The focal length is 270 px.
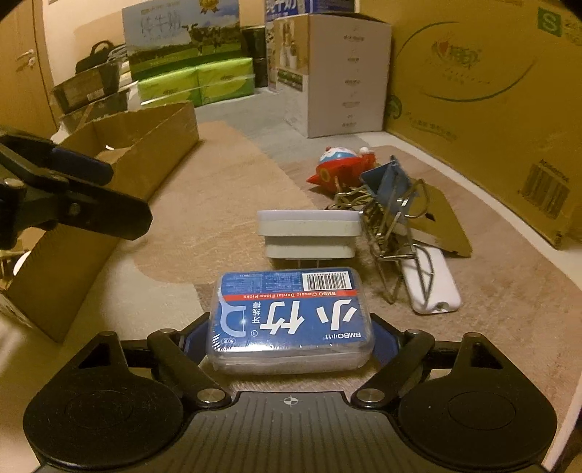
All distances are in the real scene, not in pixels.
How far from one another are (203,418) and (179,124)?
13.67 inches

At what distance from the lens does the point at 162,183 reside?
288 mm

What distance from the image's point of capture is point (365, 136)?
1.221 ft

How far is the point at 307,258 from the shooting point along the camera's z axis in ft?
0.515

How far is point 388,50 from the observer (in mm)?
294

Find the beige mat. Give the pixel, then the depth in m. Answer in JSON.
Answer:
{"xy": [225, 203], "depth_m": 0.254}

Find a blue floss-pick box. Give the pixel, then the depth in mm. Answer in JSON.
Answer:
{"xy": [291, 320], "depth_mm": 119}

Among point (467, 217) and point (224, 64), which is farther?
point (224, 64)

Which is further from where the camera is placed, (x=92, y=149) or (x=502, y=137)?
(x=92, y=149)

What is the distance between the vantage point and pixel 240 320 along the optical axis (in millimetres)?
119

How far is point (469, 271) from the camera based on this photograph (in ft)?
0.615

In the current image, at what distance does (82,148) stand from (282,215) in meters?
0.420

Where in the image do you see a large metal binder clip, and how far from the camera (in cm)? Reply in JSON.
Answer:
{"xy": [391, 203], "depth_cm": 14.8}

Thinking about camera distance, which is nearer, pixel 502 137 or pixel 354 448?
pixel 354 448

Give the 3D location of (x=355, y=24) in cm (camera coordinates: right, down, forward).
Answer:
(8.6, -29.9, 25.7)

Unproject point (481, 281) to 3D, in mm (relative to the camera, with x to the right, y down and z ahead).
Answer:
(155, 24, 180)

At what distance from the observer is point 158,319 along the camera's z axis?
0.167 metres

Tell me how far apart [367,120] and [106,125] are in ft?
1.426

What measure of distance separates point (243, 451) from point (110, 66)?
734 mm

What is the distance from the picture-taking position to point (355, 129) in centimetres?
37.5
